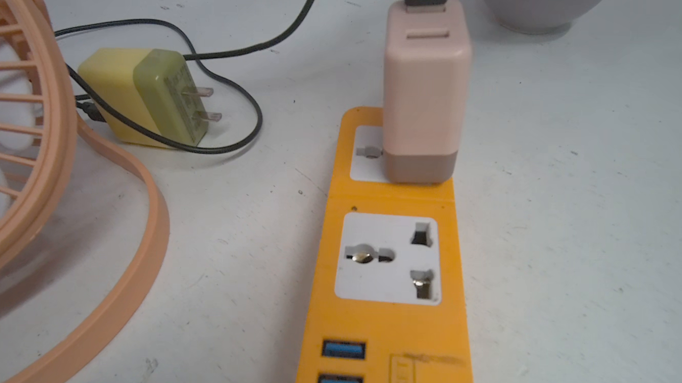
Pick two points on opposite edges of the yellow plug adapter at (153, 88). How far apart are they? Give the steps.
Actual size ~ 4.4 cm
Edges: (128, 117), (182, 55)
Apparent size = sqrt((182 - 128)**2 + (117 - 55)**2) = 82 px
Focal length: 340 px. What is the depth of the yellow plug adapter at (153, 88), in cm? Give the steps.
Depth = focal length * actual size / apparent size = 340 * 4.4 / 82 = 18.2 cm
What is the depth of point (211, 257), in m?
0.160
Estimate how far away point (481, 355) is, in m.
0.131
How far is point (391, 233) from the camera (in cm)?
12.9
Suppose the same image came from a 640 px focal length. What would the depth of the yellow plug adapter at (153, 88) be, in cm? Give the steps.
Depth = focal length * actual size / apparent size = 640 * 4.4 / 82 = 34.3 cm
